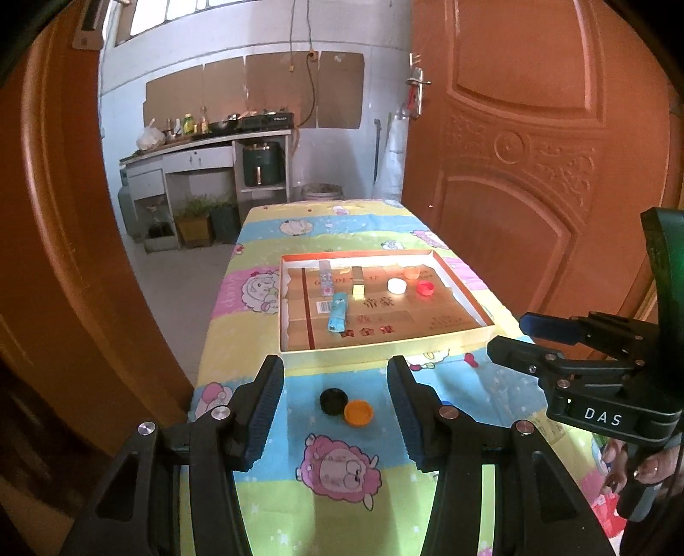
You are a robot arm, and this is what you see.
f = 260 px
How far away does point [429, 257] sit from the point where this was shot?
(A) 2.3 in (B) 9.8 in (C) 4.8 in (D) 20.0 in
D
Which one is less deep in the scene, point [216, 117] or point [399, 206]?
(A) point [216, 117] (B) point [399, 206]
B
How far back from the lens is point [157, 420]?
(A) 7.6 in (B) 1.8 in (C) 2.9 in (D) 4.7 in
A
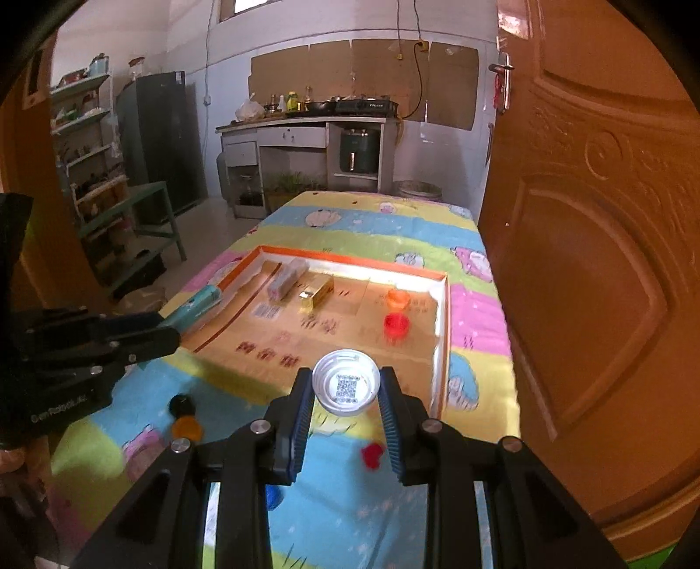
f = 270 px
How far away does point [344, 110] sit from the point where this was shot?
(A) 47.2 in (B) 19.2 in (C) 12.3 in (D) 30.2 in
A
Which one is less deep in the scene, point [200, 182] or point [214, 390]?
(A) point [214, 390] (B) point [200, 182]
A
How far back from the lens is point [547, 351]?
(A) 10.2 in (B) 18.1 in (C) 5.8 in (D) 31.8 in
B
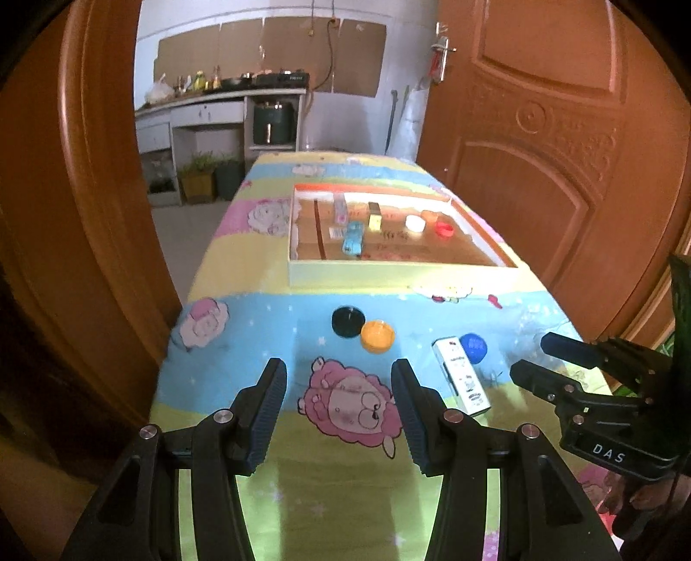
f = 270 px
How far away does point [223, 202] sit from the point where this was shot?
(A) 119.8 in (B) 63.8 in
B
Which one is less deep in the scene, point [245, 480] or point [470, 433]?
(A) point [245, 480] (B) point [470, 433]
B
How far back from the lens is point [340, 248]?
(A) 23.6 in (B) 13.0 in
B
